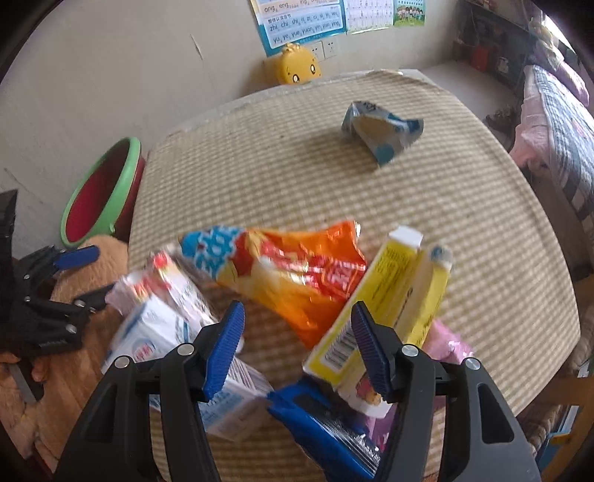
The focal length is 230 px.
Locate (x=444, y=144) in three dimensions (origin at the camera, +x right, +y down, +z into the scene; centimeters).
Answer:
(18.2, -13.1, 21.7)

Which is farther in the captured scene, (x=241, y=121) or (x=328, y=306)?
(x=241, y=121)

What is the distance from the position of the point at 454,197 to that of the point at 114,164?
0.59m

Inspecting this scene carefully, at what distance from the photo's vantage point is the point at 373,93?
27.1 cm

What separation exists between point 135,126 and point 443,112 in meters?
0.68

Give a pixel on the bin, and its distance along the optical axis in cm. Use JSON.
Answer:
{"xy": [111, 177], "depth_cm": 36.7}

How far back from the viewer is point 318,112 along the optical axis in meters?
0.27

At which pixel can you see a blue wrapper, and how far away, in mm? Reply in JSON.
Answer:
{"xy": [323, 426], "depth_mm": 93}

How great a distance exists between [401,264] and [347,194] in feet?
0.30

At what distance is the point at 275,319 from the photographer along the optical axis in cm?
18.0

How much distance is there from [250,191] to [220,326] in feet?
0.56

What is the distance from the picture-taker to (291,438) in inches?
5.45

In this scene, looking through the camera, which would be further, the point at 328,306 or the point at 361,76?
the point at 361,76

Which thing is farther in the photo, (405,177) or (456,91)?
(456,91)

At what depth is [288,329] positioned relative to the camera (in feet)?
0.57

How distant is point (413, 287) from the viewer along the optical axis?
0.13 m

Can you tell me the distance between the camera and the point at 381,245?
18.6cm

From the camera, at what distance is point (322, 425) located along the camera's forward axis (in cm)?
9.4

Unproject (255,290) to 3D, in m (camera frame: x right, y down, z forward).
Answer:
(-0.027, 0.026, 0.143)
